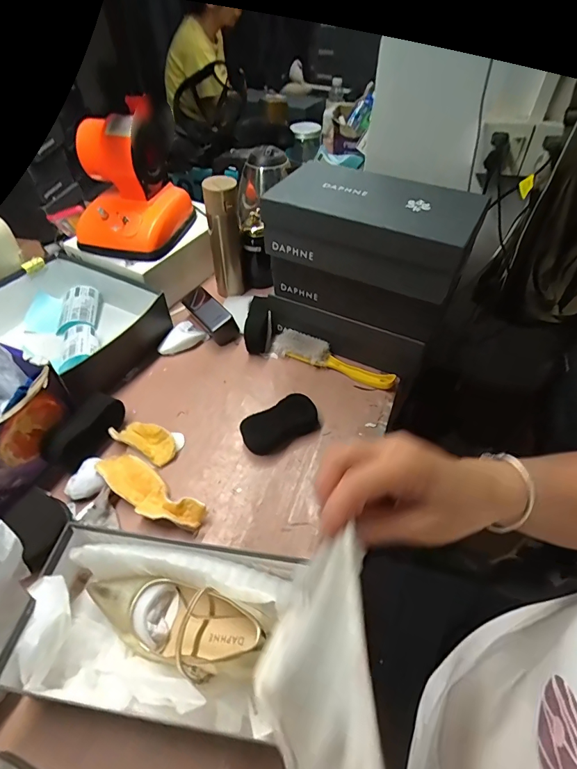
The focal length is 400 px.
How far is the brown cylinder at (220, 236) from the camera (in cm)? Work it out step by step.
Edge pixels: (218, 175), (233, 297)
Real size ≈ 24.9 cm
Size in the image = √((233 - 218)² + (297 - 175)²) = 123 px
Depth = focal length × real size / size in the image = 400 × 24.9 / 123 = 81.0 cm
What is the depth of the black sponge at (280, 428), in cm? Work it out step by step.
Edge pixels: (244, 444), (315, 406)
Real size ≈ 13.0 cm
Size in the image = √((315 - 244)² + (444 - 406)²) = 81 px
Depth = focal length × real size / size in the image = 400 × 13.0 / 81 = 64.2 cm
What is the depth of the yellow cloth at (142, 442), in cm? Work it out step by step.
Edge pixels: (111, 427), (168, 464)
Real size ≈ 10.5 cm
Size in the image = √((168 - 111)² + (464 - 427)²) = 68 px
Depth = focal length × real size / size in the image = 400 × 10.5 / 68 = 61.8 cm
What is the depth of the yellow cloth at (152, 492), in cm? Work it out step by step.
Edge pixels: (101, 459), (199, 529)
Real size ≈ 16.9 cm
Size in the image = √((199 - 101)² + (529 - 459)²) = 120 px
Depth = focal length × real size / size in the image = 400 × 16.9 / 120 = 56.3 cm
